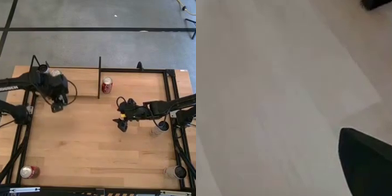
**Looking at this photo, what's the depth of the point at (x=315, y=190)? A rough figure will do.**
21 cm

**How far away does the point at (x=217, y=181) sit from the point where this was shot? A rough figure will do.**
20 cm

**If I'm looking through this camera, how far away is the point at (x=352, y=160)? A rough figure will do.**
10 cm

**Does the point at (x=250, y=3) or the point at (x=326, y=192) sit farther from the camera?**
The point at (x=250, y=3)

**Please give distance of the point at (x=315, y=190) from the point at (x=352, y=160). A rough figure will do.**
11 cm

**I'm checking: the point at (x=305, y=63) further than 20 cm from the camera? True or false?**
True

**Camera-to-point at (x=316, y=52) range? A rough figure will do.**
25 cm

